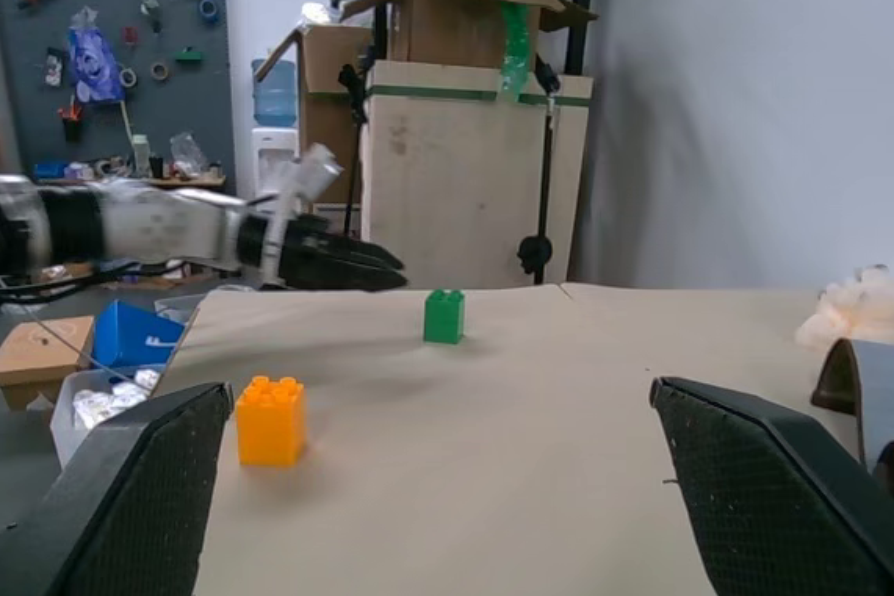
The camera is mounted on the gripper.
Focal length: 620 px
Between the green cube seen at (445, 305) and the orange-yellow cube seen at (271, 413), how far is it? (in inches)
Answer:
distance from the orange-yellow cube seen at (271, 413) to the green cube seen at (445, 305) is roughly 9.4 in
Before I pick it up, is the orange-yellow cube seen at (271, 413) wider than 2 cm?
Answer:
yes
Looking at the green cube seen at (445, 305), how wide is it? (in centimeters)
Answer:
Edge to edge, the green cube seen at (445, 305) spans 3.4 cm.
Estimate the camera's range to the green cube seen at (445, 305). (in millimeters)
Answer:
Seen from the camera, the green cube seen at (445, 305) lies at a depth of 537 mm.
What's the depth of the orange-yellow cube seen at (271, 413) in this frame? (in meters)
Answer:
The orange-yellow cube seen at (271, 413) appears at a camera distance of 0.332 m.
